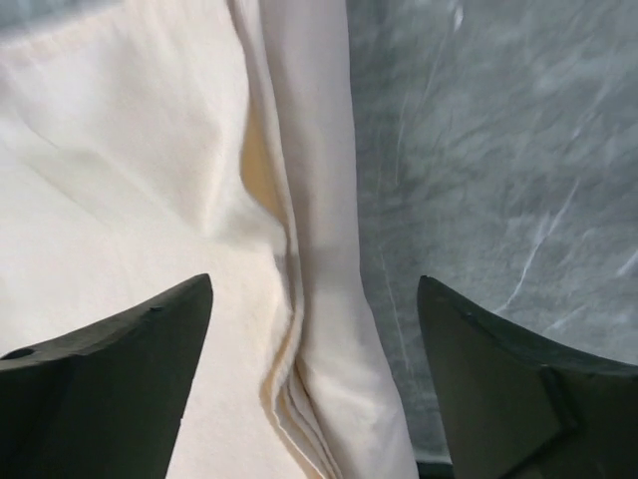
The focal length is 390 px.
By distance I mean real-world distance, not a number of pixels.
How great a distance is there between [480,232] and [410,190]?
0.045 m

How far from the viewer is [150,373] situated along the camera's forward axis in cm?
10.0

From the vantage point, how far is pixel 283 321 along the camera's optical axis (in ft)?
0.587

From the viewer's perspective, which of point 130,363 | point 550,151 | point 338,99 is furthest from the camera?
point 550,151

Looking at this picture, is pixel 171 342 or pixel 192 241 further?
pixel 192 241

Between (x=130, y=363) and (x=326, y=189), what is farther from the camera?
(x=326, y=189)

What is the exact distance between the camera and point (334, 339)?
176mm

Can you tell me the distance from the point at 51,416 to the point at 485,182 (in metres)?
0.202

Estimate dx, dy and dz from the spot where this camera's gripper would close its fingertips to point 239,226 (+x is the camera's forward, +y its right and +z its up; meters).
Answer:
(0.013, -0.031, 0.023)

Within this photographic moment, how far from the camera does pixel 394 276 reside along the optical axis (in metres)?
0.238

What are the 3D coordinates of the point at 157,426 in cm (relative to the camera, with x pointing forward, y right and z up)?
(10.4, -4.6, -5.1)

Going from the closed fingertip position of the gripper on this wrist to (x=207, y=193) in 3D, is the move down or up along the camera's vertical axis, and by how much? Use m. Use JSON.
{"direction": "up", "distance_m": 0.036}

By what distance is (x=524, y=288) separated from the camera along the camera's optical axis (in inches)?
8.67

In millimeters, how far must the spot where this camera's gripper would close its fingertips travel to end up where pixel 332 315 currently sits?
30

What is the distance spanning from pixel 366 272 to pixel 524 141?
0.113 metres

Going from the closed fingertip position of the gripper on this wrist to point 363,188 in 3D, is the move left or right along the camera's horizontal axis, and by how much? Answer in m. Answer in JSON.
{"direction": "right", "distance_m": 0.026}

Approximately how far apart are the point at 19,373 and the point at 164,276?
6.38 inches

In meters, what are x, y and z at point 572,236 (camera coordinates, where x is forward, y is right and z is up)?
(0.205, 0.129, 0.001)

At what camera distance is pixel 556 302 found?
0.218m

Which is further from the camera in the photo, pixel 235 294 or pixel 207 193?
pixel 235 294

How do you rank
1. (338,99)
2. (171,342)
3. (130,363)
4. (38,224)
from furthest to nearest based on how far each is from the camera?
(38,224), (338,99), (171,342), (130,363)

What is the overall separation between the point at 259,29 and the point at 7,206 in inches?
7.10

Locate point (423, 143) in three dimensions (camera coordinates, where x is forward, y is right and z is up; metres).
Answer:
(0.209, 0.051, 0.050)

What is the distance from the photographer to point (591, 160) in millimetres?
191

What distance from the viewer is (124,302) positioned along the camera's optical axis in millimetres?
230

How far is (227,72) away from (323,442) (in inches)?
6.45

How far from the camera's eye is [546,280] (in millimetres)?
216
